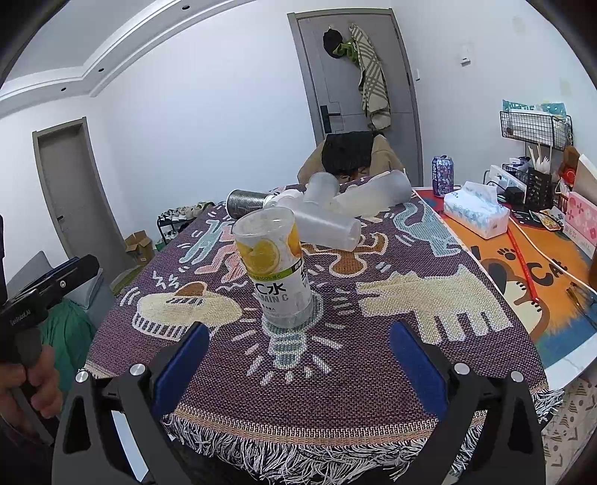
Q: What's the straight distance from the dark patterned cup at (246, 201) over to the tissue box at (475, 213)?
A: Looks like 21.2 in.
Q: Work out how far the spot at (399, 421) is from the camera's viewpoint.
A: 5.7 in or so.
Q: Guess how far the dark patterned cup at (246, 201) is from the lens.
A: Maybe 22.9 in.
Q: Find the depth of the tissue box at (475, 213).
A: It's about 13.5 in away.
Q: Does the can at (442, 175) or the spot at (170, 238) sit farther from the camera?
A: The spot at (170, 238) lies farther out.
